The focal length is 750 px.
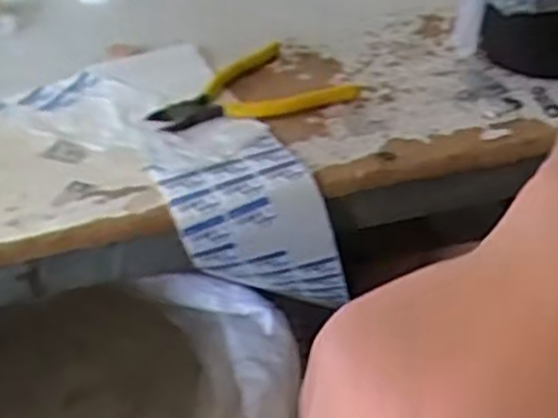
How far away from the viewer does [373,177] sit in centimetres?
56.1

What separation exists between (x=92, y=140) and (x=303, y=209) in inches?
7.64

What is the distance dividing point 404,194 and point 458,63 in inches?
7.56

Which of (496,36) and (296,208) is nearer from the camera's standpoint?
(296,208)

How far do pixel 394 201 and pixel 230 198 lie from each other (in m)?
0.127

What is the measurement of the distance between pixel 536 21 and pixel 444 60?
102 millimetres

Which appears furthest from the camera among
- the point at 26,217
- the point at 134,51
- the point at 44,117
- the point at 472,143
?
the point at 134,51

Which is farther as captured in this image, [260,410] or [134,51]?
[134,51]

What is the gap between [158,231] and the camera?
1.744 feet

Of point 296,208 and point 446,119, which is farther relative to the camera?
point 446,119

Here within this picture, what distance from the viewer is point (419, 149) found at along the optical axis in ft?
1.928

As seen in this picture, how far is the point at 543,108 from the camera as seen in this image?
626 mm

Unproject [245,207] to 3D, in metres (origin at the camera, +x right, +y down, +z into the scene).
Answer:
(-0.024, -0.001, 0.543)

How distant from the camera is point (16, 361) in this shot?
0.780 metres

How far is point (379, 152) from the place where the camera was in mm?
581

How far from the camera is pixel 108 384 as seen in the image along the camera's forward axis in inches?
31.53

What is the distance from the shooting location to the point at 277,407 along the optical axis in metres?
0.616

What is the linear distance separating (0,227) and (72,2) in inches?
17.49

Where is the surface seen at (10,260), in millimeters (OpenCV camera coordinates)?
(-185, 35, 516)

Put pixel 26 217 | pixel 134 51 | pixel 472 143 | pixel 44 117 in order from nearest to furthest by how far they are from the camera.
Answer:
pixel 26 217 < pixel 472 143 < pixel 44 117 < pixel 134 51

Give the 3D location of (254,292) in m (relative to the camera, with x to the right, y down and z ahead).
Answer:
(-0.023, 0.076, 0.678)

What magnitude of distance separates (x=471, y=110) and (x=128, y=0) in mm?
449

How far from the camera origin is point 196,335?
0.738 metres
